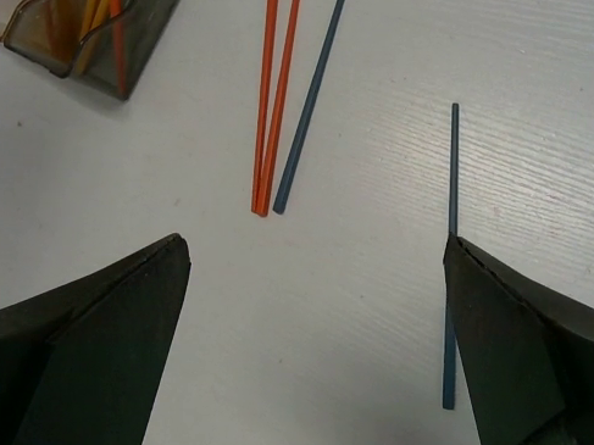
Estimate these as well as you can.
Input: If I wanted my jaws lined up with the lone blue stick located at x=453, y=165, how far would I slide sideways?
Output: 3.1 inches to the right
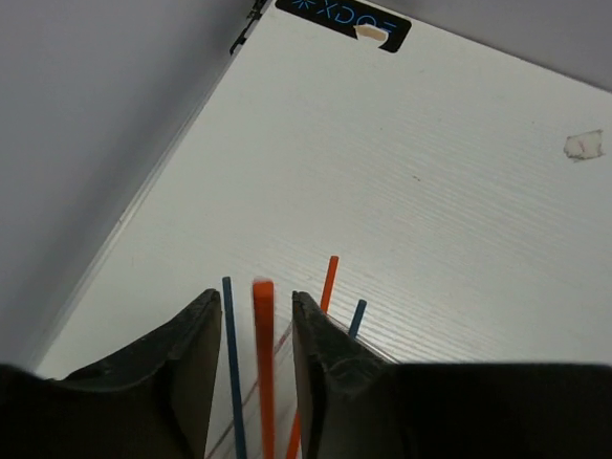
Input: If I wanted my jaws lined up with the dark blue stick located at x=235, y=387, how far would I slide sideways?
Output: 0.7 inches to the left
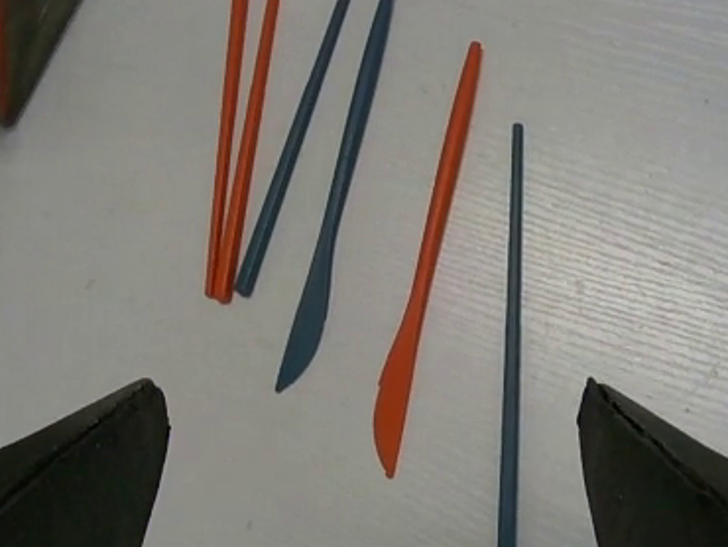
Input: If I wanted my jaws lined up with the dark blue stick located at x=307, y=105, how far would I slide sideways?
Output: 1.5 inches to the left
